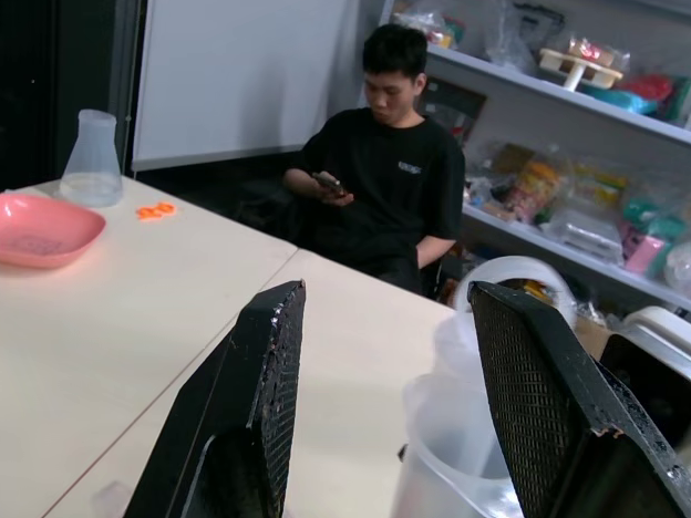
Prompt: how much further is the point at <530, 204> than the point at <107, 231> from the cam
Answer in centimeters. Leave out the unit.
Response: 99

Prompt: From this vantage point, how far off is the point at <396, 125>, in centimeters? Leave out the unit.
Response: 124

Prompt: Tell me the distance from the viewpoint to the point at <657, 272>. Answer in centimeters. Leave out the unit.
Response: 147

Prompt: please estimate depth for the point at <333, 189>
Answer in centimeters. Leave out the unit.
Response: 109

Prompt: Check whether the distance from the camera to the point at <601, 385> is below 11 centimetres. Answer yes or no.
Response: yes

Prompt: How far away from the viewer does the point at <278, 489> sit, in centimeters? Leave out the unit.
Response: 7

